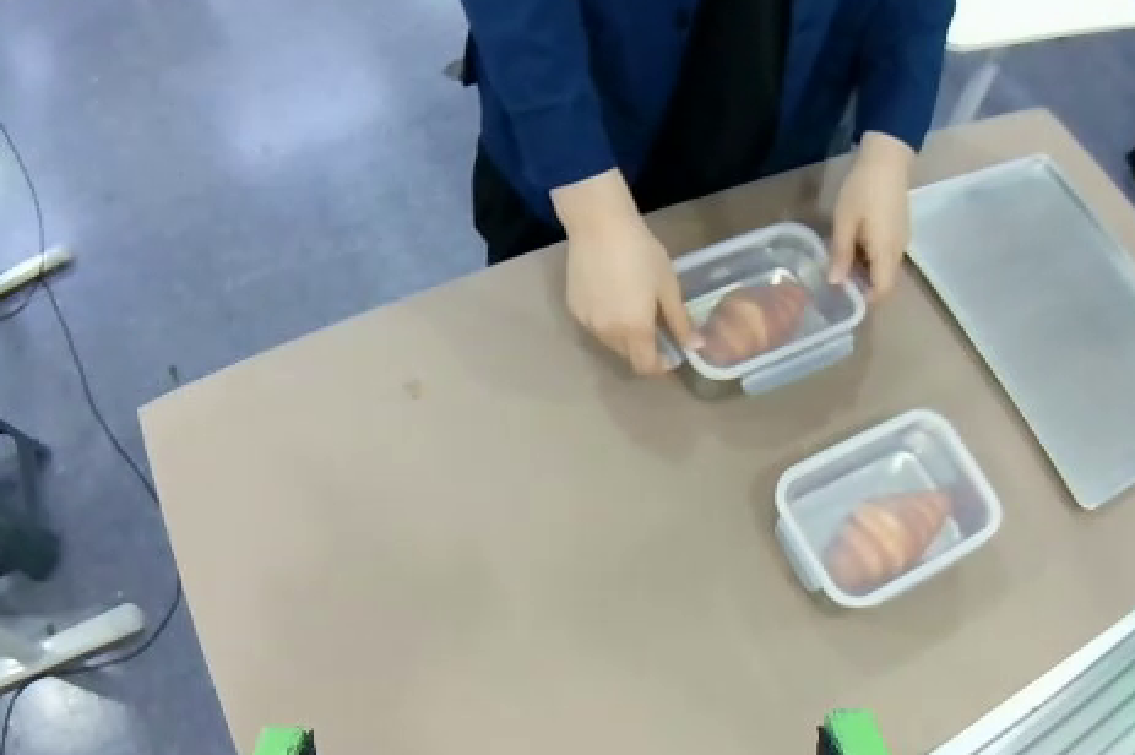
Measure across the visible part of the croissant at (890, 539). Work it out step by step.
Actual size ~ 6.8 cm
Opposite edges: (871, 500), (906, 570)
Size in pixels = sqrt((906 - 871)**2 + (570 - 500)**2) = 78 px
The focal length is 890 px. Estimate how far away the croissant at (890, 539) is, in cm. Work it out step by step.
Depth = focal length * actual size / size in pixels = 890 * 6.8 / 78 = 77.6 cm
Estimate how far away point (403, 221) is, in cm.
200.0
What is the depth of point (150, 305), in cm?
190.8
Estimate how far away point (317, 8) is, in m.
2.32
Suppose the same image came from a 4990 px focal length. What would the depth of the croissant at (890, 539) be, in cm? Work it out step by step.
Depth = focal length * actual size / size in pixels = 4990 * 6.8 / 78 = 435.0 cm
